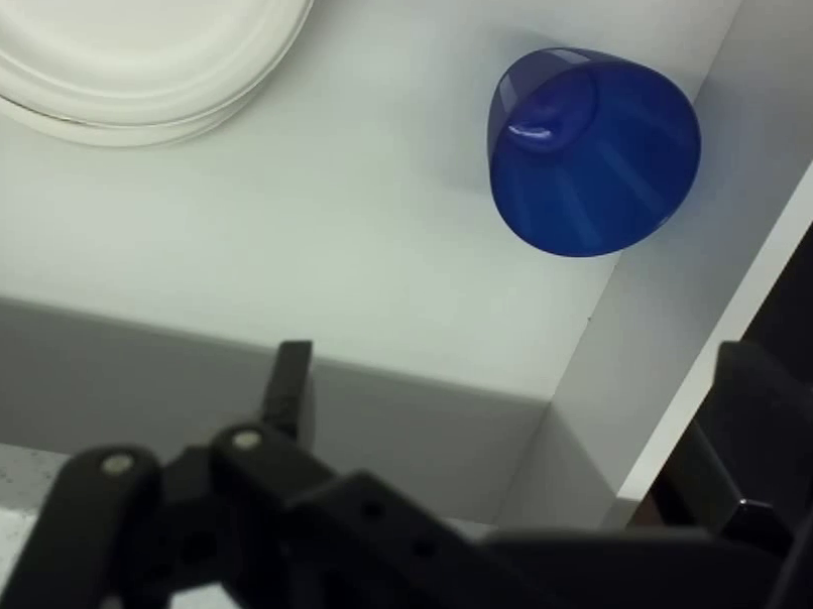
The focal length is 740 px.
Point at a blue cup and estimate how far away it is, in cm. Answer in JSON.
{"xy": [593, 152], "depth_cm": 33.6}
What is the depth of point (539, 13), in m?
0.32
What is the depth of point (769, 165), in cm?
27.6
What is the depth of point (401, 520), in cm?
9.0
